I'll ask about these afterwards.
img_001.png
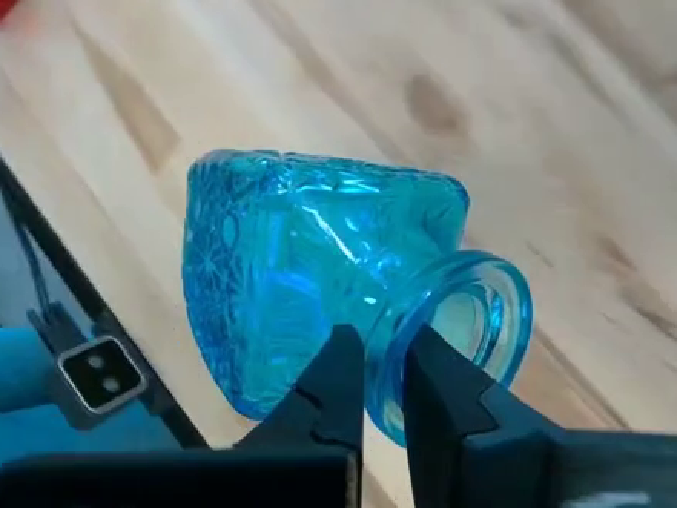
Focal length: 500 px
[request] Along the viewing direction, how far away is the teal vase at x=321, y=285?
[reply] 0.123 meters
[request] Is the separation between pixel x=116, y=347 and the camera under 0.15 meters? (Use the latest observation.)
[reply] no
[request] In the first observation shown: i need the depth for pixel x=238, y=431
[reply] 0.320 meters
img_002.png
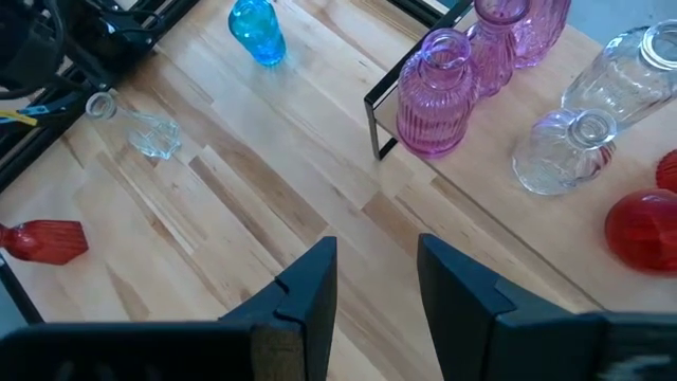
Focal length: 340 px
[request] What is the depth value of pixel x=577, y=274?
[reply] 0.287 meters
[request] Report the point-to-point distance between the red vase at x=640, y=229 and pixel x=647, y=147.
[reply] 0.093 meters
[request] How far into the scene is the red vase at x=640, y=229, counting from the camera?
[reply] 0.254 meters
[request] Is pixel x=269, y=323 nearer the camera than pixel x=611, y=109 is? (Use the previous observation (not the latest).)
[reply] yes
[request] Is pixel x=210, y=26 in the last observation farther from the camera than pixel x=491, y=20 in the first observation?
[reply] yes
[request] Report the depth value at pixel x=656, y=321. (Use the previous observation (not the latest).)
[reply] 0.211 meters
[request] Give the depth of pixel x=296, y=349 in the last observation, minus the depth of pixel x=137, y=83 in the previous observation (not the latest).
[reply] -0.245 meters
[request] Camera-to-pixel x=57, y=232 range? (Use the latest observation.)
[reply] 0.494 meters
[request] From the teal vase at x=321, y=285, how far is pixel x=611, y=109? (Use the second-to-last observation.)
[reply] 0.155 meters
